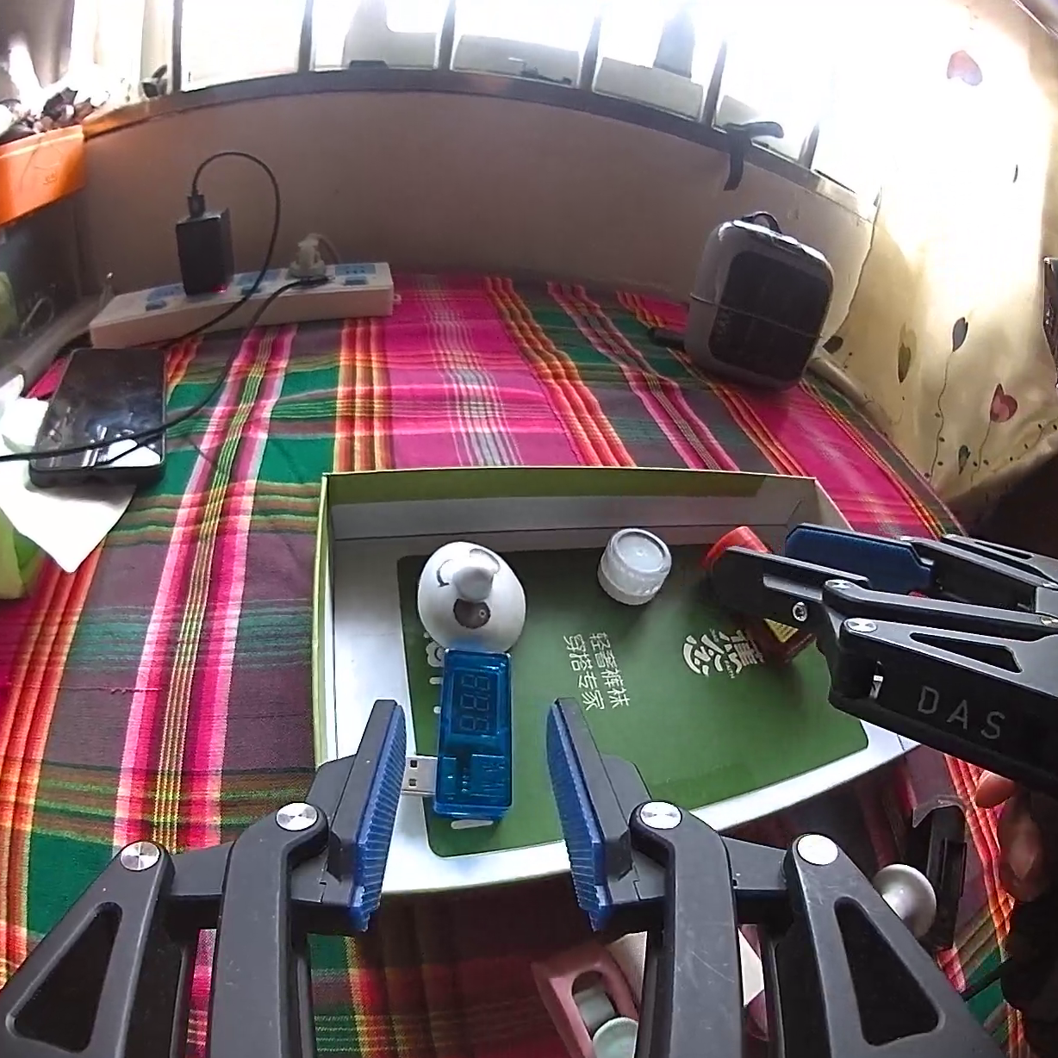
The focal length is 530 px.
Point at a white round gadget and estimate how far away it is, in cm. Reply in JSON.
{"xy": [633, 569], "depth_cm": 19.8}
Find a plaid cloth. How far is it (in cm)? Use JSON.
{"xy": [83, 717], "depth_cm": 15.1}
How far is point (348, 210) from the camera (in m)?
0.425
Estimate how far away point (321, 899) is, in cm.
6.5
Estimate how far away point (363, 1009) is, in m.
0.109
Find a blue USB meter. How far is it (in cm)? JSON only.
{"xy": [475, 693], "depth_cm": 16.0}
